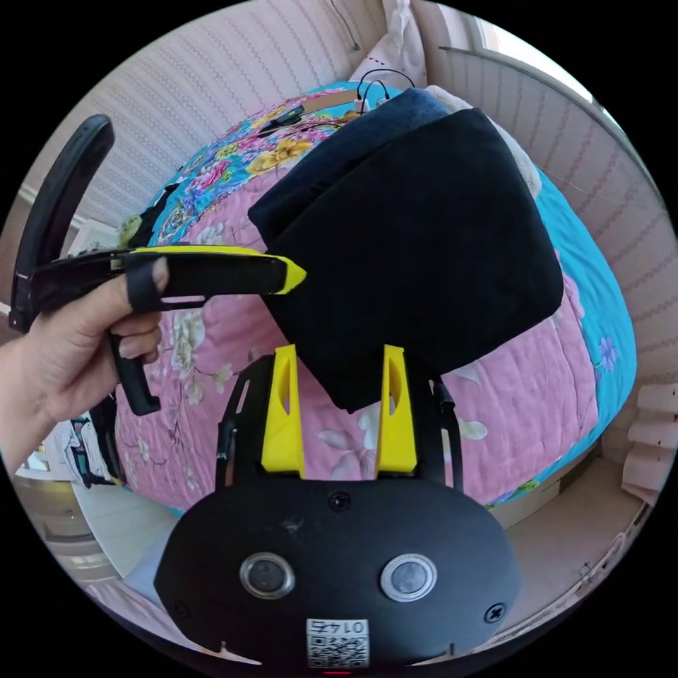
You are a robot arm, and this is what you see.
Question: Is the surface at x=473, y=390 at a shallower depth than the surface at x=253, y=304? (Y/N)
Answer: Y

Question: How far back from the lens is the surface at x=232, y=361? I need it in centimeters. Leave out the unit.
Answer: 30.6

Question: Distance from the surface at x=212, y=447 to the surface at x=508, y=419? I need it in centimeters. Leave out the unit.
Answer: 47.7

